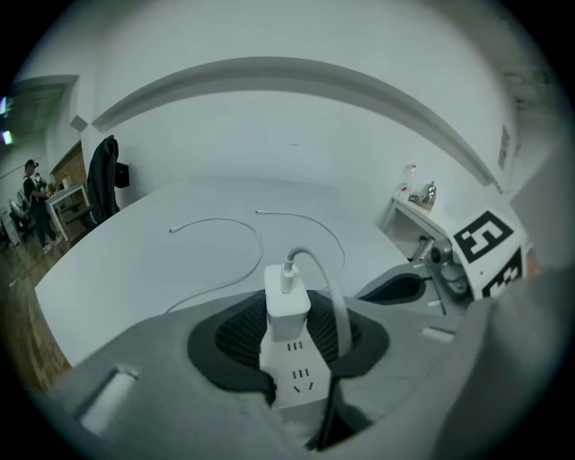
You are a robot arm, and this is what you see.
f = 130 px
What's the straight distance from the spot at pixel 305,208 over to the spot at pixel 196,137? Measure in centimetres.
Somewhere around 102.3 centimetres.
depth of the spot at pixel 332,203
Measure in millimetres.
Maybe 602 millimetres.
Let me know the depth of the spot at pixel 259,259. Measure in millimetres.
Estimated at 263 millimetres.
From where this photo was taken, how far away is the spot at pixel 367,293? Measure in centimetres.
It's roughly 14.9 centimetres from the lens.
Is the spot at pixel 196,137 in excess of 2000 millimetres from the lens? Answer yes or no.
No
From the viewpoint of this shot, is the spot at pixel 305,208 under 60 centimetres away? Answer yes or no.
Yes
